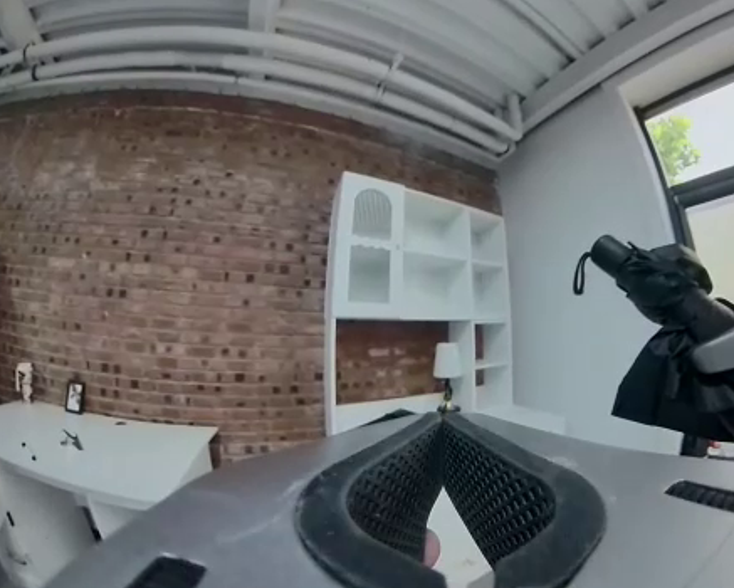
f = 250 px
Operator: Which is closer to where the photo was taken from, point (654, 439) or the black umbrella at (665, 281)? Answer in a sentence.
Robot: When point (654, 439) and the black umbrella at (665, 281) are compared by distance to the camera, the closer is the black umbrella at (665, 281).
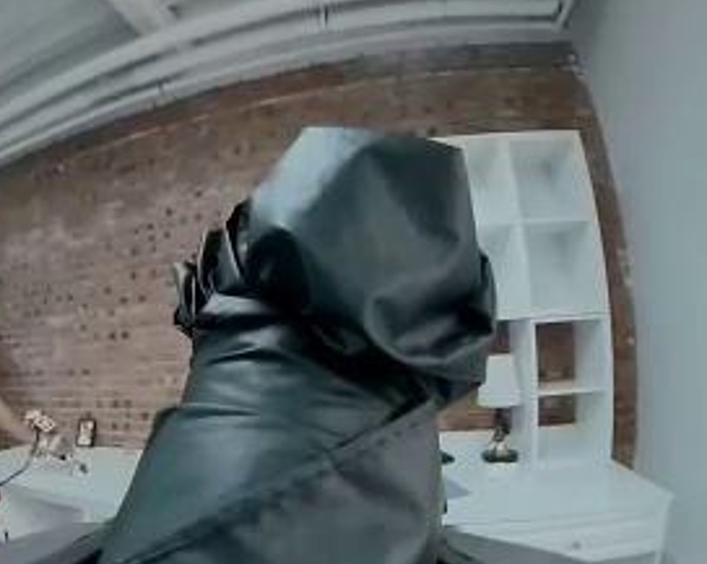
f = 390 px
Operator: Which is closer to where the photo was taken from, point (489, 521) or the umbrella at (323, 380)? Answer in a sentence.
Robot: When point (489, 521) and the umbrella at (323, 380) are compared by distance to the camera, the closer is the umbrella at (323, 380).
